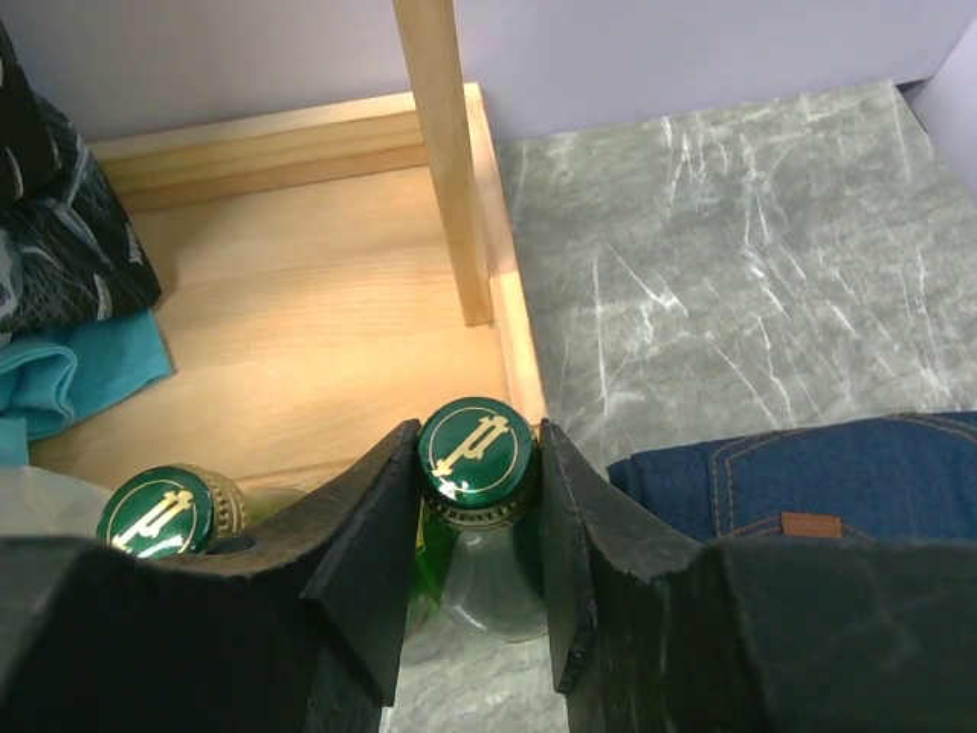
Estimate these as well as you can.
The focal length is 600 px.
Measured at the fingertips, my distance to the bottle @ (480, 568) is 34 mm.
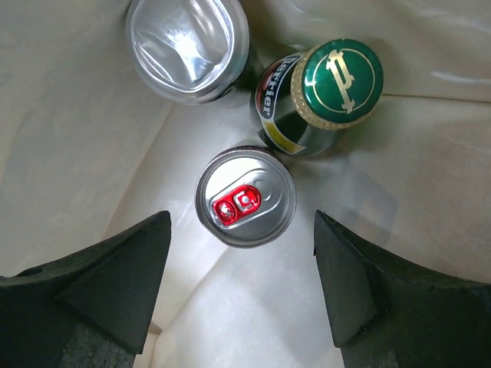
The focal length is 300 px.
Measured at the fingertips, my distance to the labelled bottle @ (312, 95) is 76 mm.
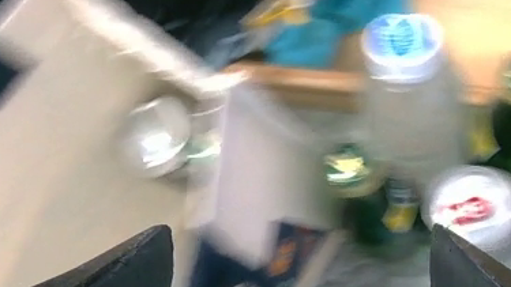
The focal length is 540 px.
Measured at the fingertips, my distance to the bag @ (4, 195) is 255 mm.
